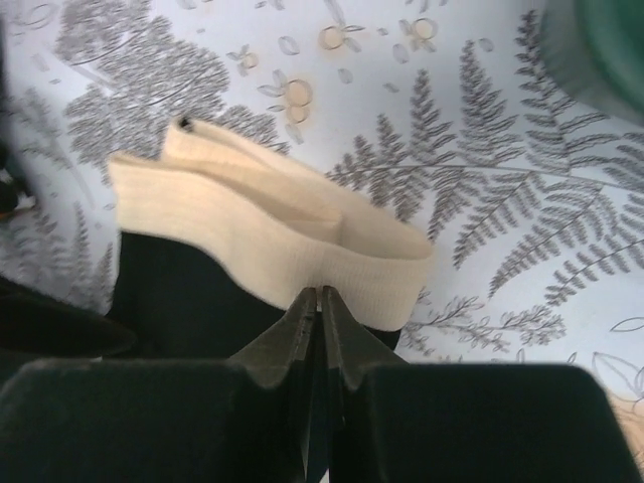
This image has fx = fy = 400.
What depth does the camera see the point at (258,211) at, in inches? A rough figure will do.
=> 6
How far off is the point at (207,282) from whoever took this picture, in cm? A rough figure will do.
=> 19
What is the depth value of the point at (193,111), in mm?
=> 174
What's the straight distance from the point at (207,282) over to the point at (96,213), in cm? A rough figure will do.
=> 8
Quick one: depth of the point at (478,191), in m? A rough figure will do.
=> 0.15
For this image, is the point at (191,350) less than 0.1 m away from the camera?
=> No
